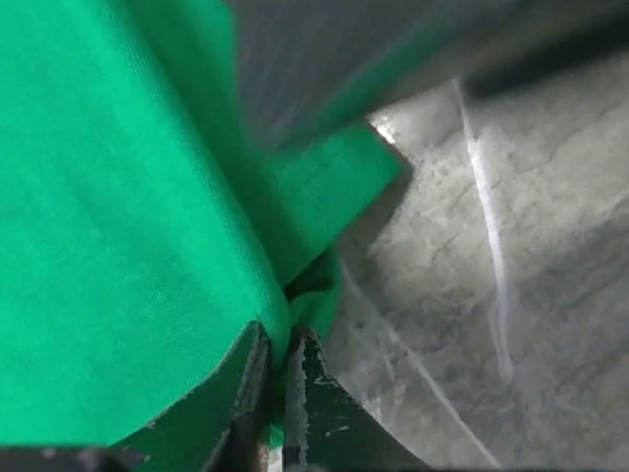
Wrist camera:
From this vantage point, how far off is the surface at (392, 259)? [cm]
around 16.3 centimetres
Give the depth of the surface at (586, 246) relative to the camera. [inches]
around 5.8 inches
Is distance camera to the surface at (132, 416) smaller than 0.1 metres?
no
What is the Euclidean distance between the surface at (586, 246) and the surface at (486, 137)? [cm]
around 3.3 centimetres
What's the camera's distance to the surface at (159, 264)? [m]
around 0.165 metres
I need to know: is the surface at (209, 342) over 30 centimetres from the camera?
no
